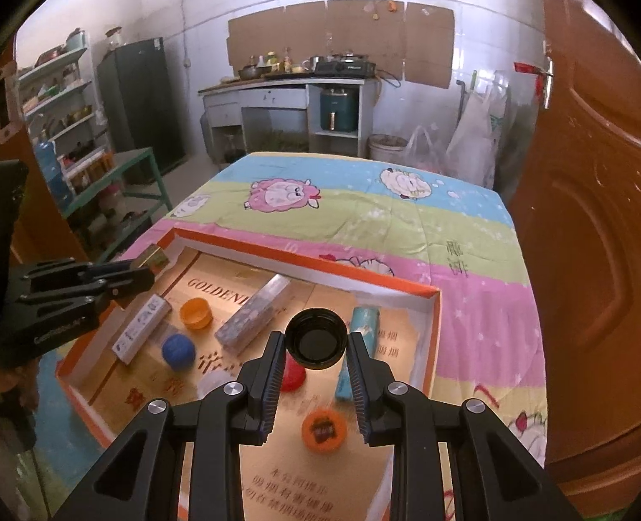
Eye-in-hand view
measured distance pixel (119, 314) to pixel (514, 231) (centimeters): 53
pixel (102, 208) depth estimate (centimeters): 142
distance from camera to pixel (514, 231) (centimeters): 31
pixel (102, 208) to pixel (322, 167) straight line (centimeters): 194
